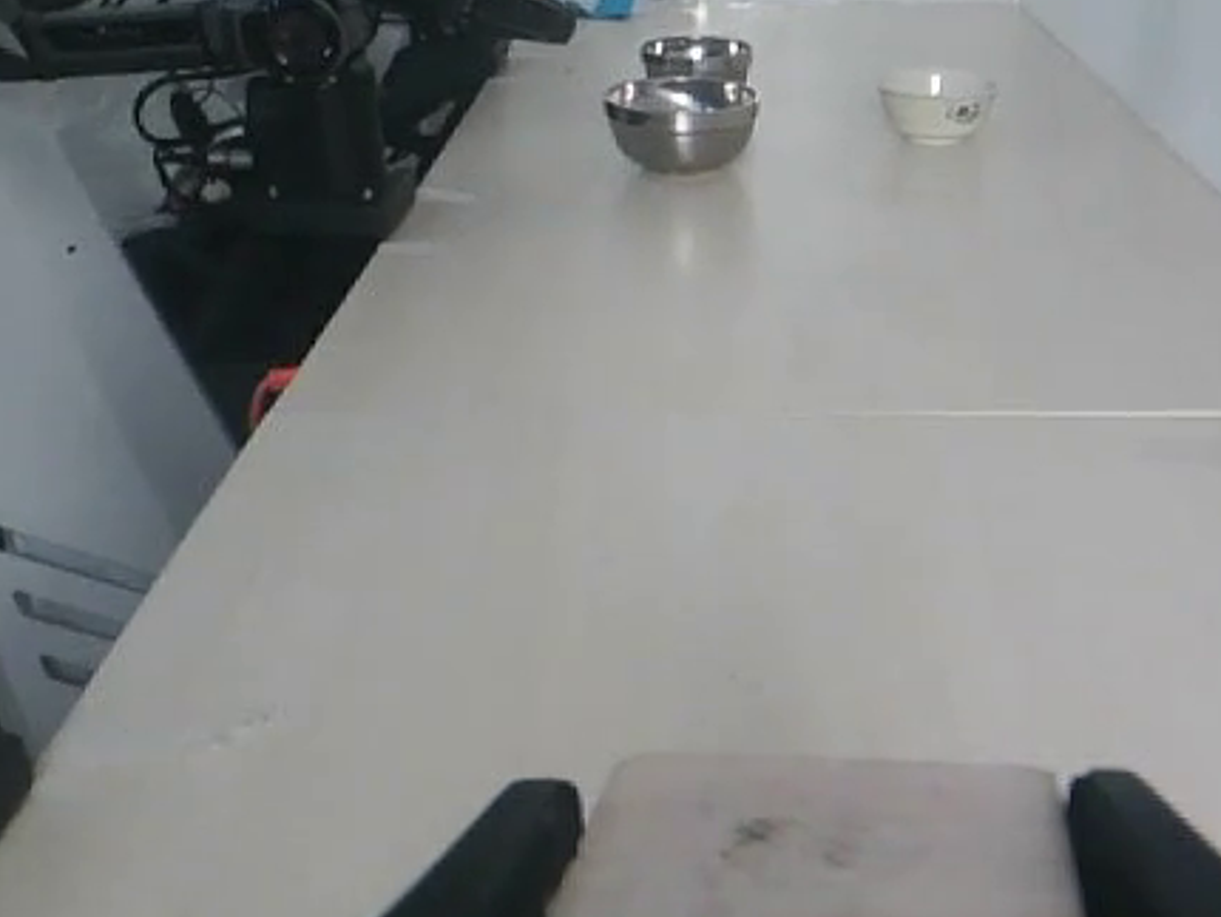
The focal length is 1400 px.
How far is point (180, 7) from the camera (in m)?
1.016
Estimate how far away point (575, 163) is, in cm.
124.3
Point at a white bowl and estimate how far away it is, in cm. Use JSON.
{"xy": [932, 106], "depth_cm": 131.0}
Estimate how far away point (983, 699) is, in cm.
57.8
